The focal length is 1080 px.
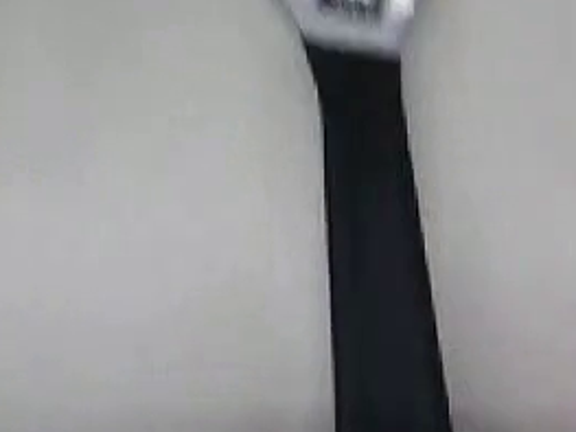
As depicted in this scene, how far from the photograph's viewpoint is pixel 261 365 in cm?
24.9

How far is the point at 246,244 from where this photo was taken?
9.99 inches

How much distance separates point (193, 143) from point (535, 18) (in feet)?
0.29

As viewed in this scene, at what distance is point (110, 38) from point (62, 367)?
0.08 meters

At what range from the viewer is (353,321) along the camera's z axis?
0.25 metres

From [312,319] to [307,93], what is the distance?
5.4 centimetres

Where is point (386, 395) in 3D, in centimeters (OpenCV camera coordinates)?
(2.2, 4.1, 24.5)

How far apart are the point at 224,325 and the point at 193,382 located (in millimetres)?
15

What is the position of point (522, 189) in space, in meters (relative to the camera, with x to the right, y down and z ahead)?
(0.056, -0.006, 0.253)

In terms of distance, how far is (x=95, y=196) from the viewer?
10.14 inches

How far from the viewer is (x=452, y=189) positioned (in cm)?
25.4

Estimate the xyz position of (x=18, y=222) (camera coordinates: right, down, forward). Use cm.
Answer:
(-6.1, 0.2, 25.8)

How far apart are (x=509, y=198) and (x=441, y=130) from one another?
0.076ft

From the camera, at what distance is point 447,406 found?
0.805 feet

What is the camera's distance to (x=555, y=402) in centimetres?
24.5

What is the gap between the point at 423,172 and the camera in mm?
255

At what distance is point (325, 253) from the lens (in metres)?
0.25
